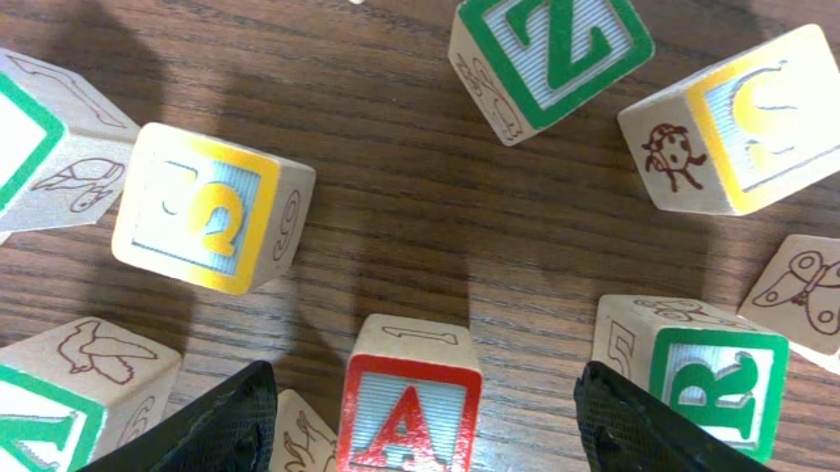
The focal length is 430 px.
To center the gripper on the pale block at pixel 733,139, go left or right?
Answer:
Right
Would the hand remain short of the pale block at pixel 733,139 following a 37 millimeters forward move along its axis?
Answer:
No
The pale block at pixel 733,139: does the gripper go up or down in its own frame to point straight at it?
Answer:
Up
